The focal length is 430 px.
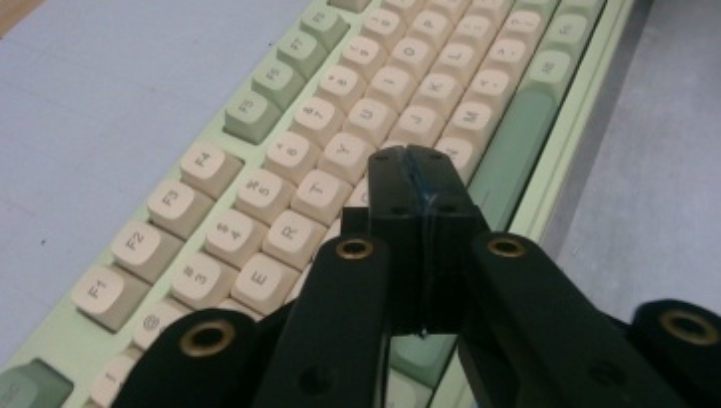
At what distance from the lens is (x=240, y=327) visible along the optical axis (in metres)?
0.065

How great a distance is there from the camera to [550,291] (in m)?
0.066

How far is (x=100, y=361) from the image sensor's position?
0.145 metres

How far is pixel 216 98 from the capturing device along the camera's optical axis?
24.3 cm

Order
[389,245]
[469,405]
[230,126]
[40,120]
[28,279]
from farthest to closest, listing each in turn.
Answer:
[40,120], [28,279], [230,126], [469,405], [389,245]

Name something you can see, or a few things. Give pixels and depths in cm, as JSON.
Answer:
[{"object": "keyboard", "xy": [289, 162], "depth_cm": 16.4}]

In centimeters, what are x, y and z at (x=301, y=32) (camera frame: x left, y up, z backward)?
(2.6, 7.6, -19.4)

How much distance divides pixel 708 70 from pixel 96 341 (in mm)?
272

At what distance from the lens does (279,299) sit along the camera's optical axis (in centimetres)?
14.4

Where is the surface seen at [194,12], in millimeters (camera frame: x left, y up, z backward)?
(108, 125, -290)

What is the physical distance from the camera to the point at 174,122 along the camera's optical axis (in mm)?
240

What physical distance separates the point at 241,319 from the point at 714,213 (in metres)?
0.177

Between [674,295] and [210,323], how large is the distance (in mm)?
155

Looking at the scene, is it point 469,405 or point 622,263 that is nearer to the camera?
point 469,405

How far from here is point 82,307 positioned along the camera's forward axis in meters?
0.145

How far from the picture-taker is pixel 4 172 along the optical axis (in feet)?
0.804

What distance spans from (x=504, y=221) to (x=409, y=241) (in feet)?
0.236

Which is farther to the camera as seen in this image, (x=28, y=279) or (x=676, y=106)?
(x=28, y=279)
